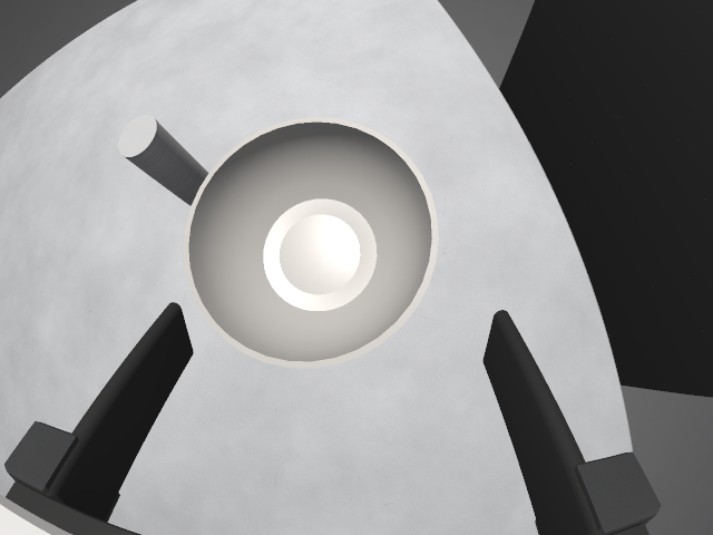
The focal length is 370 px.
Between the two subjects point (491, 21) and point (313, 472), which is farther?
point (491, 21)

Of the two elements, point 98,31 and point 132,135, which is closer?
point 132,135

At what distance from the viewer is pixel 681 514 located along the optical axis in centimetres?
65.8

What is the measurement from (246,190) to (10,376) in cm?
27.8

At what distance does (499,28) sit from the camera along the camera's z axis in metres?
1.016

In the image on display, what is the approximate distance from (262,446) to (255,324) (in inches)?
2.94

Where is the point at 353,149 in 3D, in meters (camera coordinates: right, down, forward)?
(-0.001, -0.061, 0.184)

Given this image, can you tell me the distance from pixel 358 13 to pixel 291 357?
25.9cm

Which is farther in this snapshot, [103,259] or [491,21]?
[491,21]

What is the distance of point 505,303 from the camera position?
0.640ft

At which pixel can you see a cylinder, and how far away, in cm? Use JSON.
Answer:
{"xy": [162, 157], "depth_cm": 16.2}

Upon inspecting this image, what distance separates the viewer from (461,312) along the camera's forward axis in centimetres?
19.6

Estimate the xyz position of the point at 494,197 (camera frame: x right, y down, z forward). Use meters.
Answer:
(0.083, -0.042, 0.207)

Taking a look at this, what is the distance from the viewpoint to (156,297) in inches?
8.27

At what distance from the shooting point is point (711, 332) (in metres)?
0.324

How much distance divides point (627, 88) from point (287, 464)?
0.571 meters

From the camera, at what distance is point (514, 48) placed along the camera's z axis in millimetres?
995

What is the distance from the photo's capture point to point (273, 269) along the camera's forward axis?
0.667 ft
